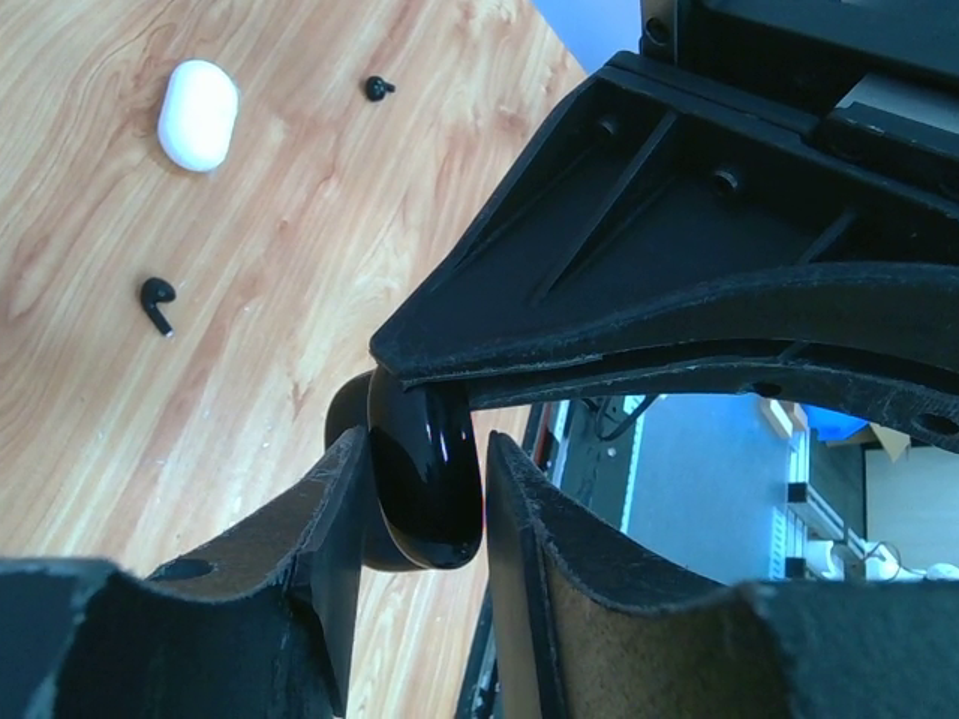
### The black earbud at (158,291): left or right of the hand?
Left, judging by the image.

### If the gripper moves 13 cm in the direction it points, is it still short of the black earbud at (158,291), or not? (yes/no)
Yes

